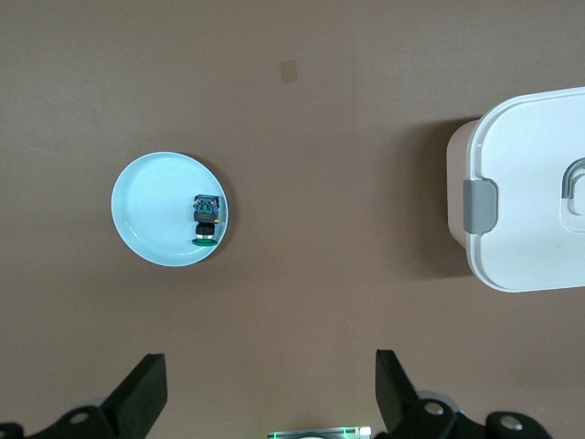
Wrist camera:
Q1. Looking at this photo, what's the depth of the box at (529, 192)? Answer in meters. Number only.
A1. 0.404

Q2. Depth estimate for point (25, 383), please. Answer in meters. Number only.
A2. 0.656

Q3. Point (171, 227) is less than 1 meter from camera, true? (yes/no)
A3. yes

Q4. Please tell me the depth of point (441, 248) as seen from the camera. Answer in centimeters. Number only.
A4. 58.4

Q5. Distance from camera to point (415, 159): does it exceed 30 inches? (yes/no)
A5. no

